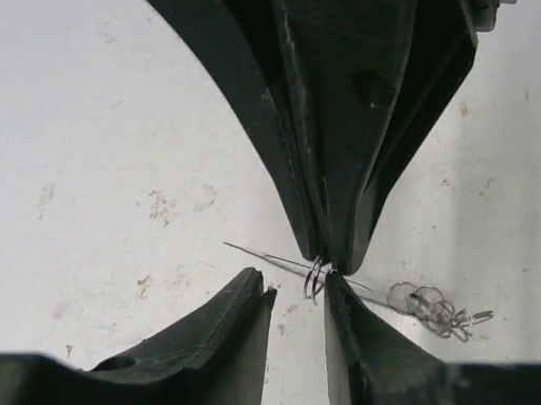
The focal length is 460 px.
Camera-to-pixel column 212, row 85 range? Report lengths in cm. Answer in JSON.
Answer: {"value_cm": 42.8}
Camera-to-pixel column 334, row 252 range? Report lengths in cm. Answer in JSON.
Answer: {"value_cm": 13.9}
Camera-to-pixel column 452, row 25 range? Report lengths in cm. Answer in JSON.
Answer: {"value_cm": 10.6}
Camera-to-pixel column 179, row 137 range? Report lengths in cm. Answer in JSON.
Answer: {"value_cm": 42.9}
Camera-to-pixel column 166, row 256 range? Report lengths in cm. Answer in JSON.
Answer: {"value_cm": 40.1}
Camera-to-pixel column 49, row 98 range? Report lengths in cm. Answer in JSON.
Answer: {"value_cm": 51.9}
